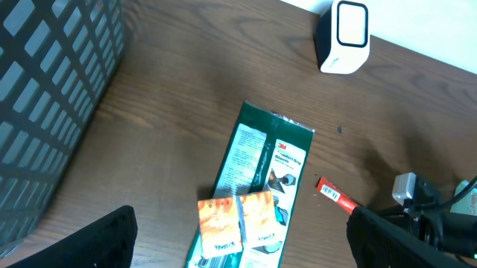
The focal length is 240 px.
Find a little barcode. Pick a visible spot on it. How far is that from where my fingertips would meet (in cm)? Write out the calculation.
Where the fingertips would meet: at (238, 220), depth: about 9.5 cm
Little barcode: at (326, 190), depth: about 42.8 cm
Ahead = object depth - fingertip depth = 42.8 - 9.5 = 33.3 cm
Right of the fingertips: about 15.3 cm
Down from the fingertips: about 6.6 cm
Total distance = sqrt(ahead^2 + right^2 + down^2) = sqrt(33.3^2 + 15.3^2 + 6.6^2) = 37.2 cm
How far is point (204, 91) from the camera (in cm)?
42.5
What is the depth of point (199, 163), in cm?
38.7
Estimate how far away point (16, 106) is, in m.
0.181
